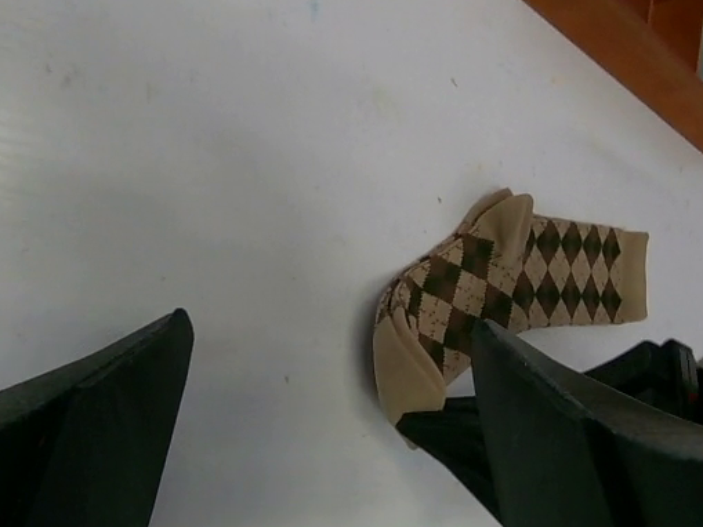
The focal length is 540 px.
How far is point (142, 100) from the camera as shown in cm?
23.0

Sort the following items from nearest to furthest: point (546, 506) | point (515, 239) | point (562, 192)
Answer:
point (546, 506) < point (515, 239) < point (562, 192)

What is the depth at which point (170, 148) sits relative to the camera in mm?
237

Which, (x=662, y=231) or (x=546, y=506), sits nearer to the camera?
(x=546, y=506)

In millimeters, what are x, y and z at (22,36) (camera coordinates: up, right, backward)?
(86, -125, -203)

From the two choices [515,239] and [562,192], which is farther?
[562,192]

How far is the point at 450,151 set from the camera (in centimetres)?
33.7

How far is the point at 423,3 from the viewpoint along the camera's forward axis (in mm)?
322

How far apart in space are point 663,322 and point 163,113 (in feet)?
1.573

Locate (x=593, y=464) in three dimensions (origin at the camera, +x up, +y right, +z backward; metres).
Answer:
(-0.028, 0.033, -0.074)

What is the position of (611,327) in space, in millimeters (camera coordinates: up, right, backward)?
(-54, 218, -452)

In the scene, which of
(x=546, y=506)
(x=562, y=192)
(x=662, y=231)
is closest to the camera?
(x=546, y=506)

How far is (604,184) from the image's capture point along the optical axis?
1.445 feet

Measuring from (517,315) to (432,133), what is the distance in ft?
0.434

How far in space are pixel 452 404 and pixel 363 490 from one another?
84 mm

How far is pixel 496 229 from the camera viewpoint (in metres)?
0.345

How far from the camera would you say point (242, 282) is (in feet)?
0.847

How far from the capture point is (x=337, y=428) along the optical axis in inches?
11.49

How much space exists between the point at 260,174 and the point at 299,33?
7.6cm

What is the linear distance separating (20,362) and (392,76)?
0.766 ft

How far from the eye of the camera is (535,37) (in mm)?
385

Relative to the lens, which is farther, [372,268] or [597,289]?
[597,289]

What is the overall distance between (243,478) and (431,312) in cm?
13.6
